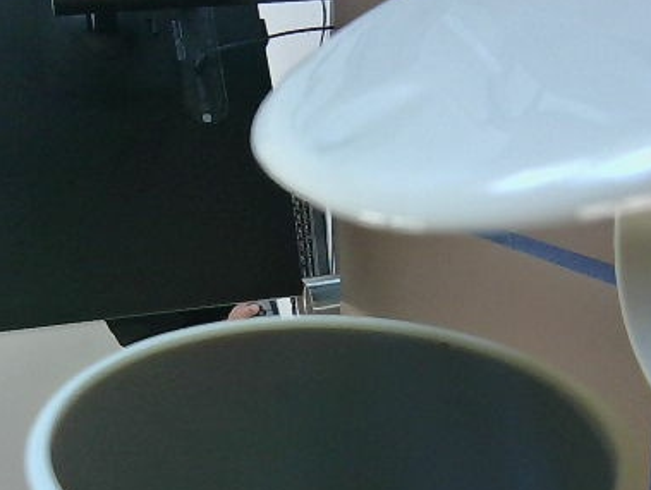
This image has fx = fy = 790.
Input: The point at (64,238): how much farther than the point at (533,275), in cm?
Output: 22.7
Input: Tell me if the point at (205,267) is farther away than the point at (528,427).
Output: yes
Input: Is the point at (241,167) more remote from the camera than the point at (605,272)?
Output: yes
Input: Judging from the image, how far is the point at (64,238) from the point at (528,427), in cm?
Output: 61.8
